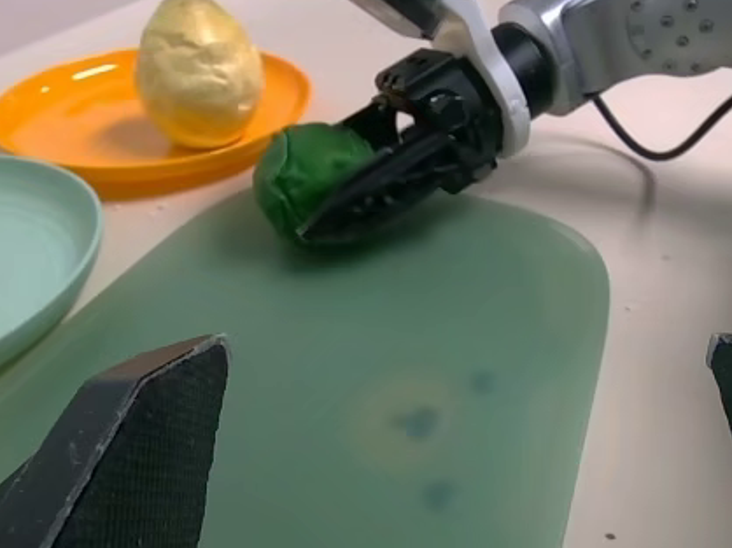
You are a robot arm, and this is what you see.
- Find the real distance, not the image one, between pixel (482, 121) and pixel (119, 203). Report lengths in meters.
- approx 0.195 m
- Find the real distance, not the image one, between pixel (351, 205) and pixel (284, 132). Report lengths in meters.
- approx 0.047 m
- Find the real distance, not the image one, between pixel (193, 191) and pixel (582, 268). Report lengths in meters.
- approx 0.209 m
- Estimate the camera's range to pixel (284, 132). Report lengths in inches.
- Around 12.4 in.
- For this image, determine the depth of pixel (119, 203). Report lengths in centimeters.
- I'd estimate 37.3 cm.
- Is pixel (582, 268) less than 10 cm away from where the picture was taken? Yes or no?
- No
